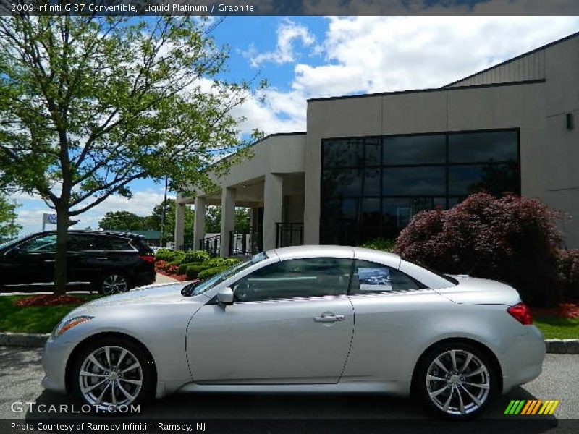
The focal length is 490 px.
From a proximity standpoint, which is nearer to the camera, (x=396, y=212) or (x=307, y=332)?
(x=307, y=332)

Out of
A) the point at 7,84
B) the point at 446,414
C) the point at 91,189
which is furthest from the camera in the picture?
the point at 91,189

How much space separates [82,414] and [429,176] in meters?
12.7

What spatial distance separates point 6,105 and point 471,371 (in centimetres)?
842

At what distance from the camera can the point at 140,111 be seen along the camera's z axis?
904cm

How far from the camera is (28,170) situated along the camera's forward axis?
8367 mm

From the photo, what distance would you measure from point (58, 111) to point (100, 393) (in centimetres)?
634

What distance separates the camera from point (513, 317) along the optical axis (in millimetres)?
4164

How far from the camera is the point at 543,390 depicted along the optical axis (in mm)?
4918

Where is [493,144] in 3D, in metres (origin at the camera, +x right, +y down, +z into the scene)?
(6.05, -2.15, 14.42)

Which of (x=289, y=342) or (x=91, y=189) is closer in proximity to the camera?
(x=289, y=342)

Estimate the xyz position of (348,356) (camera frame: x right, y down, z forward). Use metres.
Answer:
(0.49, 1.16, 4.05)

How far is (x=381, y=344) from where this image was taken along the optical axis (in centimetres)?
406

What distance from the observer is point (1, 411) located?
4242mm

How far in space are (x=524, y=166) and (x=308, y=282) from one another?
461 inches

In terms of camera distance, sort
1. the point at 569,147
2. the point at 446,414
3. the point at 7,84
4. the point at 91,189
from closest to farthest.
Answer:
the point at 446,414 → the point at 7,84 → the point at 91,189 → the point at 569,147

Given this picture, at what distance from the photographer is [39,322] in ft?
25.0

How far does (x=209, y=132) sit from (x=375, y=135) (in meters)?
7.09

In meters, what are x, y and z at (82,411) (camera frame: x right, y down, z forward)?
(-1.74, 1.63, 4.09)

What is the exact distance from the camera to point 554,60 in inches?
537

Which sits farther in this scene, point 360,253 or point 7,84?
point 7,84

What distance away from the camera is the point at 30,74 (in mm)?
8711

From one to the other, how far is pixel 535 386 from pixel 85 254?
9590 millimetres
